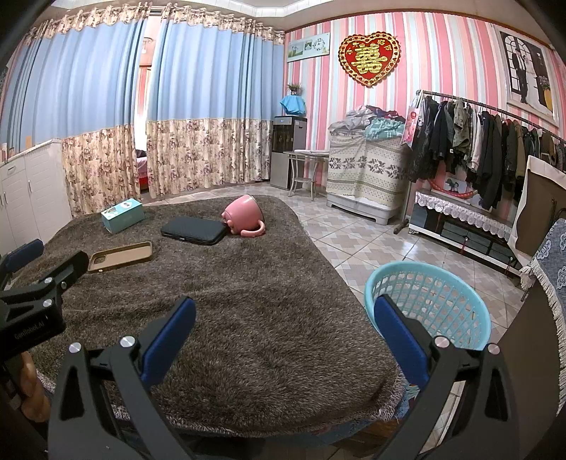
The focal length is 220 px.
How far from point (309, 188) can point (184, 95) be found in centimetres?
203.3

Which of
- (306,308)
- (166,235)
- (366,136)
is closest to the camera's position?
(306,308)

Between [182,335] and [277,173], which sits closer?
[182,335]

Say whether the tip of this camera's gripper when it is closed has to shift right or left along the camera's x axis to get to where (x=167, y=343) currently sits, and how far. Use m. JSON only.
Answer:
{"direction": "left", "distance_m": 0.047}

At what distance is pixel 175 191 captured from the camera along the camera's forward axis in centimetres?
244.8

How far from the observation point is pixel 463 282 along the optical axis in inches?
12.49

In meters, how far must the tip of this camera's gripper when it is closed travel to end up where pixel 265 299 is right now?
0.17

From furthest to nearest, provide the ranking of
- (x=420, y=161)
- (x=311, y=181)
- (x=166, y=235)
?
(x=311, y=181)
(x=420, y=161)
(x=166, y=235)

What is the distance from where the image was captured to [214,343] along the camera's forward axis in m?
0.22

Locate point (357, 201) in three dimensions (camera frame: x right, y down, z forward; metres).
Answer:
(0.725, -0.298, 2.059)

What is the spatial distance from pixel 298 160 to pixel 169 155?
163.7cm

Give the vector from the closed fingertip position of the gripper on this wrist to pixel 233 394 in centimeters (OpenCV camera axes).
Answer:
(-5.0, 12.0, 3.5)

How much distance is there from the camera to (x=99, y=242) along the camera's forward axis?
384mm

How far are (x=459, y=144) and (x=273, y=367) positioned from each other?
192.3cm

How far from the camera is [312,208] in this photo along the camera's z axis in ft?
7.45

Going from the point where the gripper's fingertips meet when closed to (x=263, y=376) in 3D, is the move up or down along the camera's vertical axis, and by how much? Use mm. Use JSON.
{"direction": "down", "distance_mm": 111}

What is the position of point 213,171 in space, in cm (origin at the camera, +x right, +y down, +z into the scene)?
(-93.4, -80.7, 271.0)

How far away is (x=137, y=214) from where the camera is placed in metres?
0.48

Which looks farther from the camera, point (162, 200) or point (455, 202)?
point (162, 200)

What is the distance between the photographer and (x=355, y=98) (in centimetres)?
217.7

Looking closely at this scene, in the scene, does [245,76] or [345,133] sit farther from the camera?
[245,76]

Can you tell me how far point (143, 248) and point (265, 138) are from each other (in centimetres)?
292.4

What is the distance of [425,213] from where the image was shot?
5.536 ft

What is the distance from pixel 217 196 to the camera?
2493 mm

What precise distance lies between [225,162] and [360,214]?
6.095 ft

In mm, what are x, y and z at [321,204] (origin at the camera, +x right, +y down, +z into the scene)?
(417, -312, 2427)

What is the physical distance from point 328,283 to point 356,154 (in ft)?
6.27
